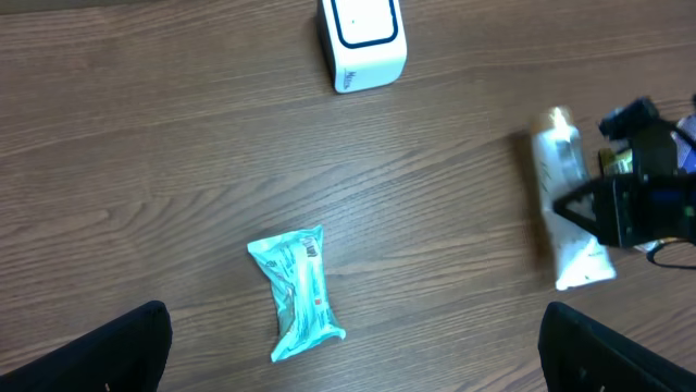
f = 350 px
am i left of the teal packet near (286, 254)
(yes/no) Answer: no
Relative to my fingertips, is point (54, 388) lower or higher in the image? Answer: lower
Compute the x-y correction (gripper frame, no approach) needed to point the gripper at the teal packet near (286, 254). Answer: left by 0.067 m / down by 0.149 m
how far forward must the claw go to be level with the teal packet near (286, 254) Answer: about 0.242 m
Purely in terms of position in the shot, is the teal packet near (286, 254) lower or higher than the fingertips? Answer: higher
